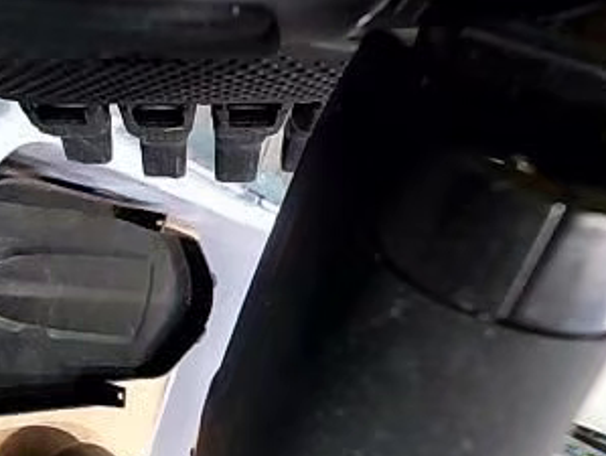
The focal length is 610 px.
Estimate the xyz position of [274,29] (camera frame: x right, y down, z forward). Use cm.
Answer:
(-0.3, -2.0, 6.2)

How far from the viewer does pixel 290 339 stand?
7.8 cm

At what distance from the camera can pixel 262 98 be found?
102 millimetres

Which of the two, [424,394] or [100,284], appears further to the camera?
[100,284]

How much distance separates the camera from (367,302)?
7.2 centimetres

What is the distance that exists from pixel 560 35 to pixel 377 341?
0.120 feet

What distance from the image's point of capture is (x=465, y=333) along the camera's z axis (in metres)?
0.07

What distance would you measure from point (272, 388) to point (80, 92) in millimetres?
57

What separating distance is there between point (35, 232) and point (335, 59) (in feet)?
1.01

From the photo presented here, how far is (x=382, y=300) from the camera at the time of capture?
0.07 m

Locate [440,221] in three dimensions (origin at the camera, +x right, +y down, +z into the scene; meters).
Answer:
(0.014, -0.001, 0.065)

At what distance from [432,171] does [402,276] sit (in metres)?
0.01

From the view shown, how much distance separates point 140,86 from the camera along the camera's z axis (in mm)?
94

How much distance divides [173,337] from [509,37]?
473 millimetres

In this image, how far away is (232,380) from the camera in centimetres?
8.9

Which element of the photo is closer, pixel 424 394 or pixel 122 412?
pixel 424 394

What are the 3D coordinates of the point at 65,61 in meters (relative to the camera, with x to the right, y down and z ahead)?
(-0.033, -0.023, 0.081)

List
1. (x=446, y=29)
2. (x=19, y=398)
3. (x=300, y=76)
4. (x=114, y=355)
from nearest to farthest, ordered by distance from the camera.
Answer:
(x=446, y=29) → (x=300, y=76) → (x=19, y=398) → (x=114, y=355)

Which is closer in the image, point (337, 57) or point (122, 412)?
point (337, 57)

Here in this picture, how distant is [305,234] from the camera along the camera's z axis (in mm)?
77

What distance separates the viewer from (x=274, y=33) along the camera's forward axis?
0.208 ft

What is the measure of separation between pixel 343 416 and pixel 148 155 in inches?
4.53

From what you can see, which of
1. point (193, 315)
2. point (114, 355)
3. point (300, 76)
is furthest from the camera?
point (193, 315)
